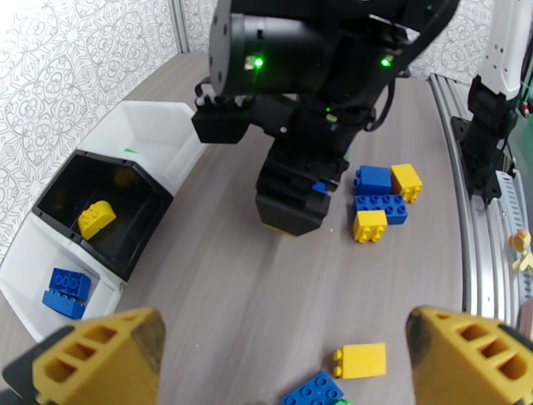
Prompt: Which one, the yellow lego near [360, 360] or the yellow brick near [370, 224], is farther from the gripper's fingertips?
Response: The yellow brick

Prompt: Relative to the gripper, is the black container near [91, 178] positioned on the left or the right in this image?
Response: Left

Prompt: With respect to the yellow lego near [360, 360], where is the black container near [91, 178] in depth from the camera: farther or closer?
Response: Farther

Prompt: Moving the yellow lego near [360, 360] toward the black container near [91, 178]: up or down, as seen in the picture?
Response: Up

